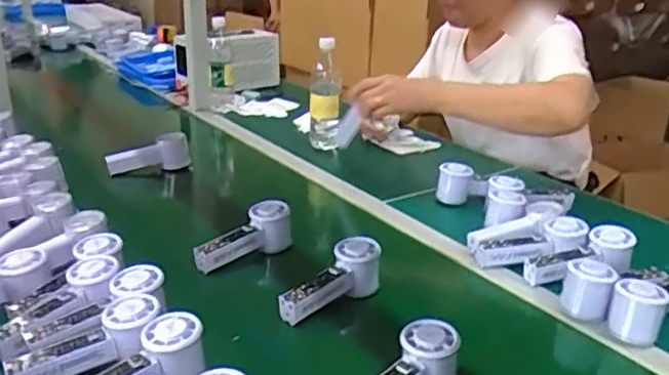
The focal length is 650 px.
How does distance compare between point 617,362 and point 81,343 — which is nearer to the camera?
point 81,343

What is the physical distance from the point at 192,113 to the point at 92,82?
1.207 metres

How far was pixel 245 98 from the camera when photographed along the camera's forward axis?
172.3 cm

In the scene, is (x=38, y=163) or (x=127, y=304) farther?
(x=38, y=163)

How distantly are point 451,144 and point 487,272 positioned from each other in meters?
0.616

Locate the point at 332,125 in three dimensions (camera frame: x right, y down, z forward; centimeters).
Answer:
(-0.3, -13.0, 137.0)

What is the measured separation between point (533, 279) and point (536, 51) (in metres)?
0.569

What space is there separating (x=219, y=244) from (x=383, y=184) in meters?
0.565

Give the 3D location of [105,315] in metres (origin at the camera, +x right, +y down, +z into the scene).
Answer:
(-0.229, 0.128, 0.653)

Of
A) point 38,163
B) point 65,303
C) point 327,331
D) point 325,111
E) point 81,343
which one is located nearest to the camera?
point 81,343

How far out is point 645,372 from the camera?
75.2cm

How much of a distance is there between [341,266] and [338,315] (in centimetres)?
6.0

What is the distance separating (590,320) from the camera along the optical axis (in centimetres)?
78.1

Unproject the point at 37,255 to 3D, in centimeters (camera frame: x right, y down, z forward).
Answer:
(-34.2, 7.9, 75.4)

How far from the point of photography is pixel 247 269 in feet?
2.974

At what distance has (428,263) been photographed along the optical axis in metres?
1.368

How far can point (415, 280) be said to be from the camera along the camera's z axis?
1.391 m

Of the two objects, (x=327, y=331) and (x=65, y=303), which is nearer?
(x=65, y=303)

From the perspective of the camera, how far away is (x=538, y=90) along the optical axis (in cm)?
108.5

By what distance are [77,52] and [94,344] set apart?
6.731ft

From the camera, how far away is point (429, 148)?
1.443 metres

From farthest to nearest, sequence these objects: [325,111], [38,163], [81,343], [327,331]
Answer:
[325,111] → [38,163] → [327,331] → [81,343]

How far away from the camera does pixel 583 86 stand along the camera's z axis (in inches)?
42.74
